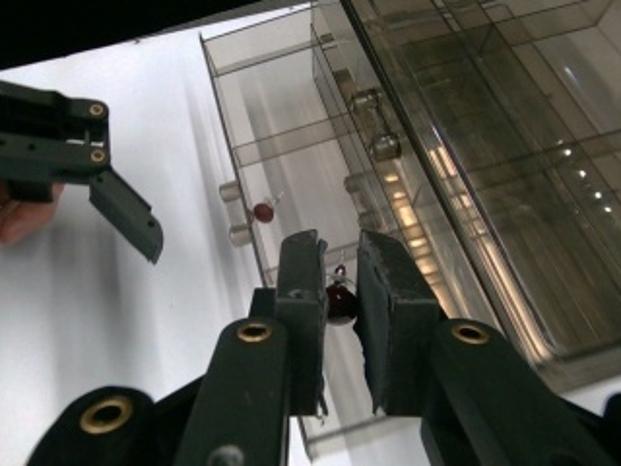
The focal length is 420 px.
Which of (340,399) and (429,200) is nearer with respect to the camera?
(429,200)

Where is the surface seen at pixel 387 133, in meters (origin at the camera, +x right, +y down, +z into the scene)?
(0.032, -0.041, 0.176)

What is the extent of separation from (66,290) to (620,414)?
267 mm

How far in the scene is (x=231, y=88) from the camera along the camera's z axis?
0.31 m

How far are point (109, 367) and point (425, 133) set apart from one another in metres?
0.20

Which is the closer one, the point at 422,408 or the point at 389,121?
the point at 422,408

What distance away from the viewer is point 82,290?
247 millimetres

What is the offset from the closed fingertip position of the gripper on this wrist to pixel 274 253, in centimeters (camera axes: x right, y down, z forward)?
(-2.6, 0.6, 14.0)

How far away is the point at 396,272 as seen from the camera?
0.266ft

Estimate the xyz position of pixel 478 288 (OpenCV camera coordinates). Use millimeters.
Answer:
(54, 18, 137)

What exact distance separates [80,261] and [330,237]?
15.5 cm

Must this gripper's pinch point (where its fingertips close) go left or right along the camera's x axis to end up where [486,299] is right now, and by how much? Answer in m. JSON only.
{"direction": "right", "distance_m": 0.050}

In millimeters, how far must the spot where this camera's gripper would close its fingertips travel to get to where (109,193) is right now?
108

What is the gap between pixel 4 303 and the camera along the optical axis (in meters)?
0.24

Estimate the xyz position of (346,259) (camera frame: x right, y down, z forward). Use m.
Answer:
(0.020, 0.015, 0.242)

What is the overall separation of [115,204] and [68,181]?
0.02m

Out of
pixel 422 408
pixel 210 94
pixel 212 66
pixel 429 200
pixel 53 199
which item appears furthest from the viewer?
pixel 210 94

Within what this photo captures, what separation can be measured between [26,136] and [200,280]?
117 mm

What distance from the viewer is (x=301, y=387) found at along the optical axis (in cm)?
7.7

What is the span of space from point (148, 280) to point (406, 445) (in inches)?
6.60

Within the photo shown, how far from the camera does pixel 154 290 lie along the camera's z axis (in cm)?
24.6

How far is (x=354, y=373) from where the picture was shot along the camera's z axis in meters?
0.22

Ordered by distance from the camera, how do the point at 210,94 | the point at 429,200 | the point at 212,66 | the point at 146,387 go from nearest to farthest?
the point at 429,200
the point at 146,387
the point at 212,66
the point at 210,94

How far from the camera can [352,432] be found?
15.5 cm

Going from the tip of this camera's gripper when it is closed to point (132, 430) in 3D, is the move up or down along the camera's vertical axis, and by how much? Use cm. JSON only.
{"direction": "down", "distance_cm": 1.8}

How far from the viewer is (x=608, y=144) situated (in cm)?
18.2

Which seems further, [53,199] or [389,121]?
[53,199]
